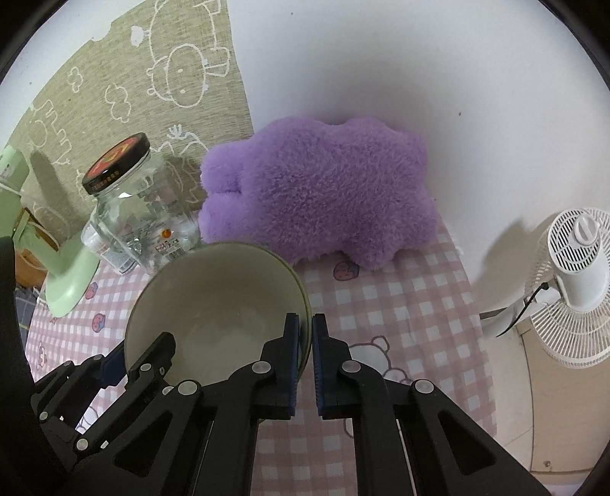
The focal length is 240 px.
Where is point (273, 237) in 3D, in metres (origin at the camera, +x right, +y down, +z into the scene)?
(-0.024, -0.020, 0.191)

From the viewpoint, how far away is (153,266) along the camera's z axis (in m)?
0.210

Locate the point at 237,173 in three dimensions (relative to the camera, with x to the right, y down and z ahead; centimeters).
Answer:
(-6.0, -8.0, 19.9)

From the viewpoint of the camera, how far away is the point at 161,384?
0.093 meters

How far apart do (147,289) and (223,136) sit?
17.2cm

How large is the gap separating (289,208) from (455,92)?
0.219 m

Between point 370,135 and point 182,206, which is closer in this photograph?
point 370,135

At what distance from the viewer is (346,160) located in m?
0.160

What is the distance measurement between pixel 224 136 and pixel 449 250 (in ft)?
0.877

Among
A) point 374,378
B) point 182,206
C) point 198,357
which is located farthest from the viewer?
point 182,206

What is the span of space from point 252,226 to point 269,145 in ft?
0.229

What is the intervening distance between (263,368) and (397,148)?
0.597 feet

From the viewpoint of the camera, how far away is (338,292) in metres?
0.203

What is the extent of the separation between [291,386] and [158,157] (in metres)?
0.233

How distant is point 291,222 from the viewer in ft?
0.592

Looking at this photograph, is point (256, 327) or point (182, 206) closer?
point (256, 327)

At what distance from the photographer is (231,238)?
0.668 feet

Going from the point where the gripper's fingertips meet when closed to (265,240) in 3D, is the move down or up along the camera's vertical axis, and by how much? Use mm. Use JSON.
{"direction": "up", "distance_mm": 54}

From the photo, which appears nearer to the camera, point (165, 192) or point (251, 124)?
point (165, 192)

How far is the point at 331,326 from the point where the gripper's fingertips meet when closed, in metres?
0.063

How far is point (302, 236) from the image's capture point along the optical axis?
0.616 feet

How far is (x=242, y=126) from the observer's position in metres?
0.208

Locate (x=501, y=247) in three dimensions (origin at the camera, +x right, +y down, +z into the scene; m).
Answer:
(0.429, -0.031, 0.372)

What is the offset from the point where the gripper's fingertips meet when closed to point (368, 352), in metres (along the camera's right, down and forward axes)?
(0.050, 0.035, 0.042)

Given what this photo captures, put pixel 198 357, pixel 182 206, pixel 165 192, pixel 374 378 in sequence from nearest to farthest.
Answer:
pixel 374 378 → pixel 198 357 → pixel 165 192 → pixel 182 206

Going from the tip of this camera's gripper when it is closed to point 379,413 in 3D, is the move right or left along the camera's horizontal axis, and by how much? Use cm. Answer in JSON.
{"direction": "right", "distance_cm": 2.1}

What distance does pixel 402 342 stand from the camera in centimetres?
17.1
